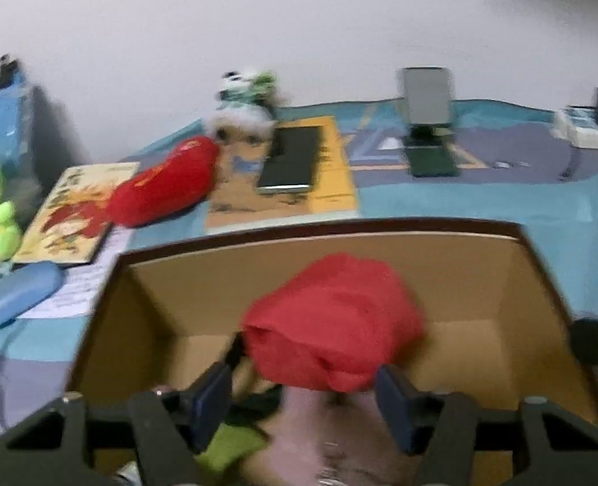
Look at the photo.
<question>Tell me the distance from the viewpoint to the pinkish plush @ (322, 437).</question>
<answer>9.7 in.</answer>
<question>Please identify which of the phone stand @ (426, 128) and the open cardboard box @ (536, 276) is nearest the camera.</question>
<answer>The open cardboard box.</answer>
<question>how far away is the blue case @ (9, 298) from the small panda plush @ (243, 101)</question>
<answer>15.9 in.</answer>
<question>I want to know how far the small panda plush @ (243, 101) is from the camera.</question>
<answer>22.5 in.</answer>
